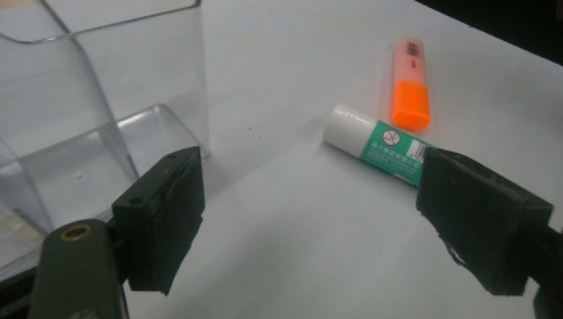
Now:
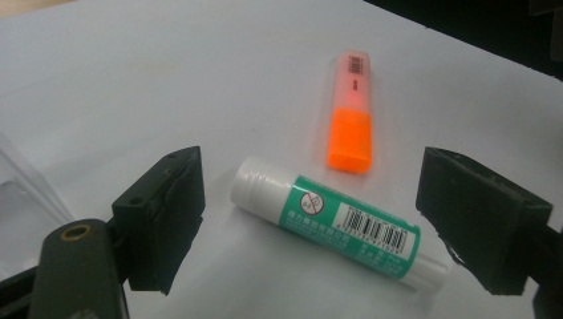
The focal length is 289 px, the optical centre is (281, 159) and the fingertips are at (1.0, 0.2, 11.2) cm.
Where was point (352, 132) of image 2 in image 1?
[412, 98]
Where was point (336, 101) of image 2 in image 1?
[397, 75]
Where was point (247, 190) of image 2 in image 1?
[340, 125]
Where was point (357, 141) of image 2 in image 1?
[418, 105]
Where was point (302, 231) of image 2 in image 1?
[380, 160]
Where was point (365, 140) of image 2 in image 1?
[424, 104]
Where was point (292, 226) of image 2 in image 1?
[373, 155]
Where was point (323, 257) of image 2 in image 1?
[391, 185]
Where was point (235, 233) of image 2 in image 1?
[323, 161]
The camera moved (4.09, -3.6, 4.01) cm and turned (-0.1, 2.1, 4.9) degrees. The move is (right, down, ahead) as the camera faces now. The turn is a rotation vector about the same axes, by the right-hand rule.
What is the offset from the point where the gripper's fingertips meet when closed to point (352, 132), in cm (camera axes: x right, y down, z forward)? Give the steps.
Same point in image 1: (412, 98)
Lens distortion: small
Without the rotation = (412, 98) rotated by (0.1, -2.1, -4.9) degrees = (394, 88)
Shift in y = 88 − 132 = -44 px
Pixels from centre = 88 − 159 = -71 px
Depth = (focal length × move down − pixels from centre × move ahead) ÷ shift = (289 × (-3.6) − (-71) × 4.01) ÷ (-44) = (-1040.4 − (-284.71)) ÷ (-44) = -755.69 ÷ (-44) = 17.2 cm
Right of the camera = (x − centre x) × depth ÷ focal length = (352 − 281) × 17.2 ÷ 289 = 4.2 cm
Down from the camera = (y − centre y) × depth ÷ focal length = (132 − 159) × 17.2 ÷ 289 = -1.6 cm
From the fingertips = (right, down, depth) − fingertips = (4.2, -1.6, 17.2) − (1.0, 0.2, 11.2) = (3.2, -1.8, 6.0) cm
Would closing now pinch that exact spot? no
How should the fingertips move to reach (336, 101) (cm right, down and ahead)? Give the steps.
Same point in image 1: (397, 75)
Lens distortion: small
Without the rotation = (397, 75) rotated by (0.1, -2.1, -4.9) degrees = (377, 67)
Shift in x = 377 − 336 = 41 px
Pixels from centre = 377 − 281 = 96 px
Depth = (focal length × move right − pixels from centre × move ahead) ÷ shift = (289 × 4.09 − 96 × 4.01) ÷ 41 = (1182.01 − 384.96) ÷ 41 = 797.05 ÷ 41 = 19.4 cm
Right of the camera = (x − centre x) × depth ÷ focal length = (336 − 281) × 19.4 ÷ 289 = 3.7 cm
Down from the camera = (y − centre y) × depth ÷ focal length = (101 − 159) × 19.4 ÷ 289 = -3.9 cm
From the fingertips = (right, down, depth) − fingertips = (3.7, -3.9, 19.4) − (1.0, 0.2, 11.2) = (2.7, -4.1, 8.2) cm
Would closing now pinch that exact spot? no
